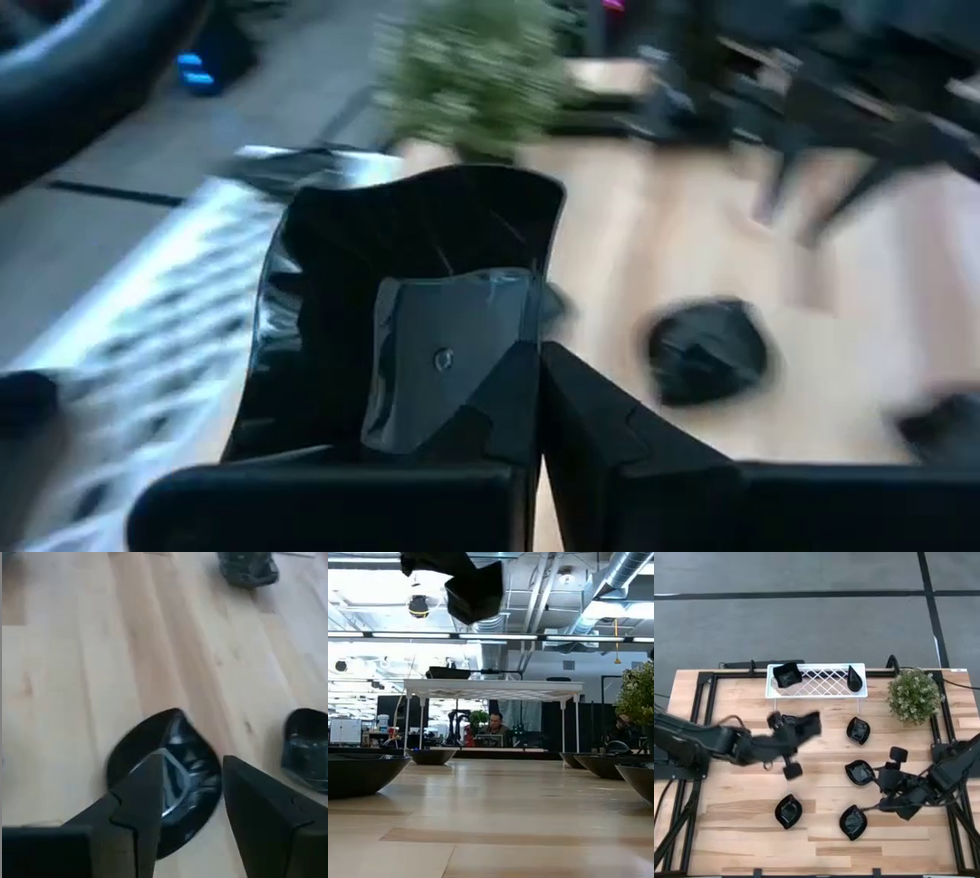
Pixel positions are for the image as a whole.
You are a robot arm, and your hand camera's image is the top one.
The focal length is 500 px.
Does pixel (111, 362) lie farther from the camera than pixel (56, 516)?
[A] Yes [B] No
A
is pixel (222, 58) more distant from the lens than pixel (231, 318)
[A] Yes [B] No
A
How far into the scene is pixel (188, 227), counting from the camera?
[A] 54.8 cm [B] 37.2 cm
B
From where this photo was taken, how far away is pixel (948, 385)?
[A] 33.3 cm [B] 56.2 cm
A
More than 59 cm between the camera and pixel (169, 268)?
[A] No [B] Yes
A
